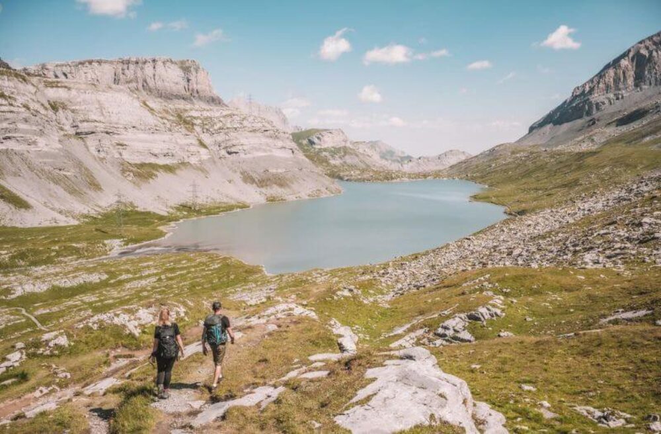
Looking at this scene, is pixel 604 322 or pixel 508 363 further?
pixel 604 322

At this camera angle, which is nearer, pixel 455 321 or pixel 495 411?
pixel 495 411

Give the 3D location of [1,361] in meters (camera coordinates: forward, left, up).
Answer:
(32.34, 29.22, -12.83)

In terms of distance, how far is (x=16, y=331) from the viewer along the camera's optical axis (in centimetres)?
6175

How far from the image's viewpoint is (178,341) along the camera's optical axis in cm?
1755

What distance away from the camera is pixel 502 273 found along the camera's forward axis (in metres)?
47.1

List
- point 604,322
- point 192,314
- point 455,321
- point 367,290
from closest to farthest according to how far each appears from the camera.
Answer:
point 604,322
point 455,321
point 192,314
point 367,290

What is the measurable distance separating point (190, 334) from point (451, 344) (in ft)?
73.1

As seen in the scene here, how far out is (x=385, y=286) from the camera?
6159 cm

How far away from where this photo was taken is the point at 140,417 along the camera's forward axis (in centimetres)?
1461

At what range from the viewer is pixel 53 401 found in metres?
19.8

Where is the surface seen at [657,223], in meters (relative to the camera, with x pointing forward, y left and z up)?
(51.91, -46.61, -0.90)

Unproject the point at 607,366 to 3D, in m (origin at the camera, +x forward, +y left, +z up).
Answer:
(19.19, -14.58, -7.86)

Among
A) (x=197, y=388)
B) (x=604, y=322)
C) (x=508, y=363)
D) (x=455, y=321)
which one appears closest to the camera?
(x=197, y=388)

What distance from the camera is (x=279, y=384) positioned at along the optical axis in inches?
700

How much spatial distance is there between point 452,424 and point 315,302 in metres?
31.8

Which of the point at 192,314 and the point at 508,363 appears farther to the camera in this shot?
the point at 192,314

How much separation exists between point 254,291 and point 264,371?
57.7m

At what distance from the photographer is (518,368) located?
2077cm

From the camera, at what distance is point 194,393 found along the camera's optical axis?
17.5 m

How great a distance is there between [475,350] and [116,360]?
99.4 ft

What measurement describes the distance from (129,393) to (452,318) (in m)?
26.3

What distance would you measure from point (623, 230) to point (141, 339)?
219ft
